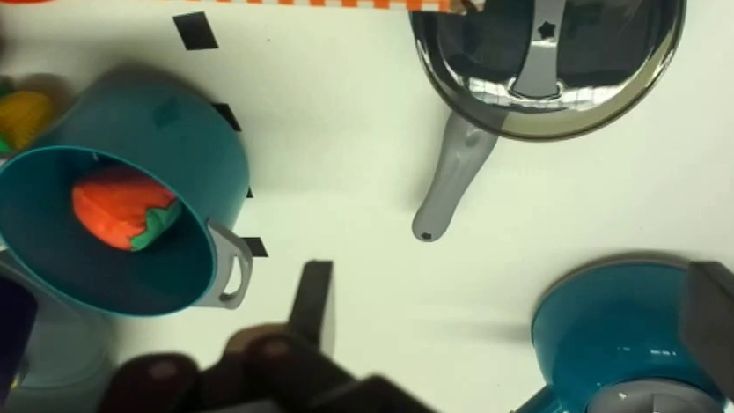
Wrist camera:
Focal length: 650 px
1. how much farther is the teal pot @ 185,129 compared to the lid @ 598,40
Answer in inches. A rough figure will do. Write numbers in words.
Two inches.
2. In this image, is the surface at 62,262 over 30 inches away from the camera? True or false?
False.
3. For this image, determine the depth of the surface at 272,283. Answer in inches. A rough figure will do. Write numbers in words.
Eighteen inches.
